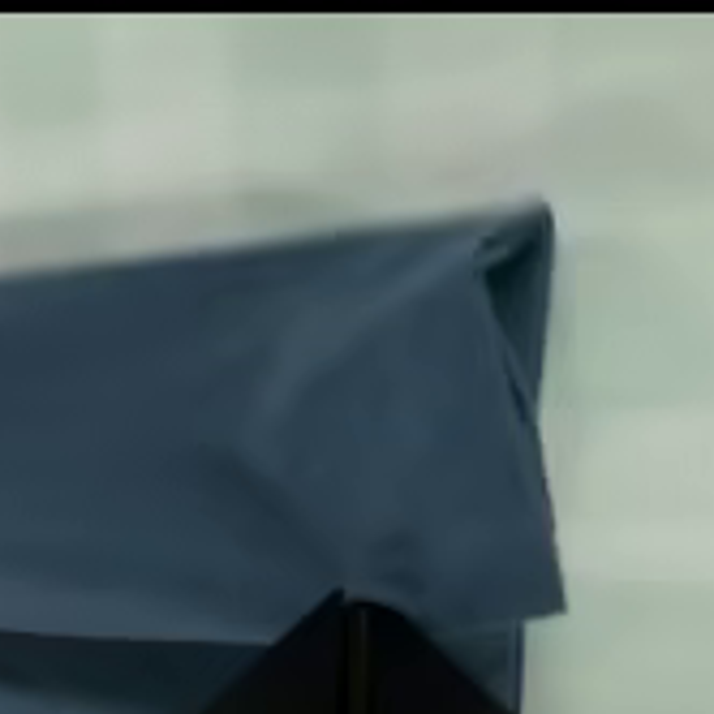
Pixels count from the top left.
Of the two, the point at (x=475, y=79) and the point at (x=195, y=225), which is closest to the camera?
The point at (x=475, y=79)
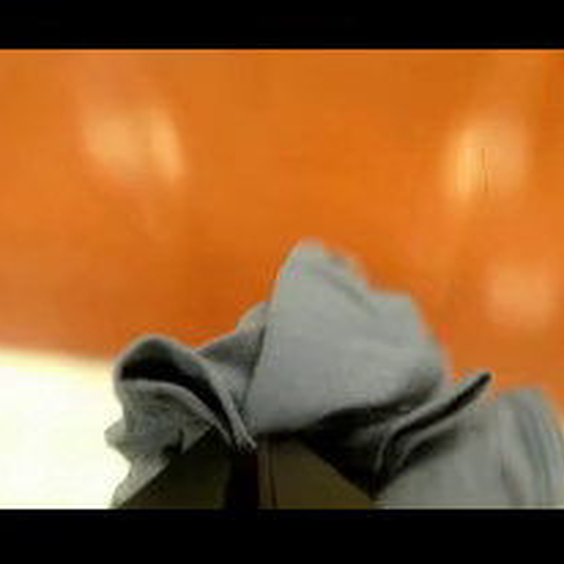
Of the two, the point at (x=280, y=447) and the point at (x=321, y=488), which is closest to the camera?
The point at (x=321, y=488)
